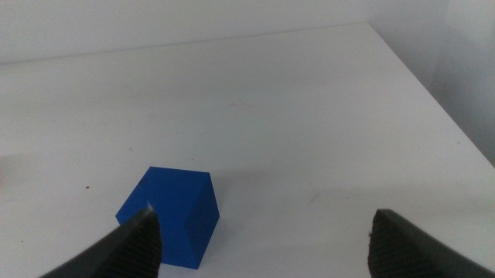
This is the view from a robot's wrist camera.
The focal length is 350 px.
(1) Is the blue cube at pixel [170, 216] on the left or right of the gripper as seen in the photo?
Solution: That's left.
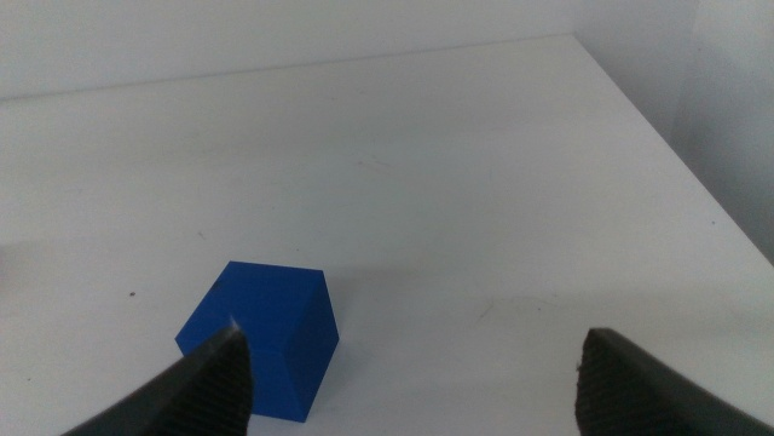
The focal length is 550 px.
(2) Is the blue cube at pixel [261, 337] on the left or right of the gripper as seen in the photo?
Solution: That's left.
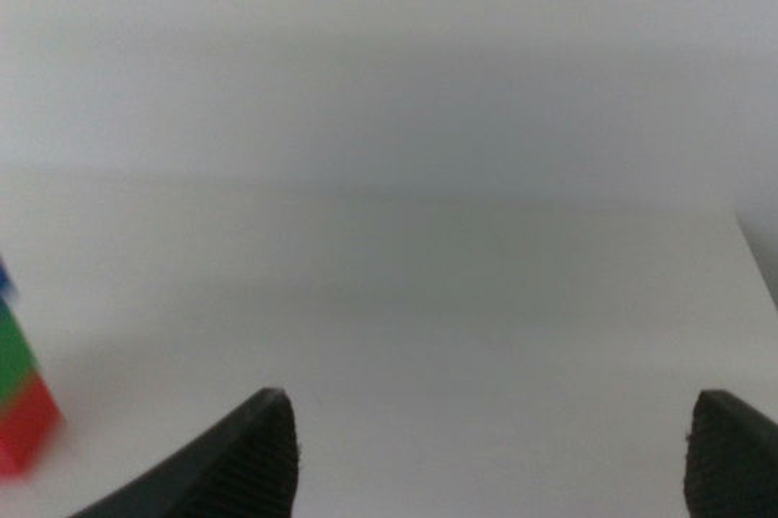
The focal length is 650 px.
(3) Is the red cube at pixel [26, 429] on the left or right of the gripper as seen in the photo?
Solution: That's left.
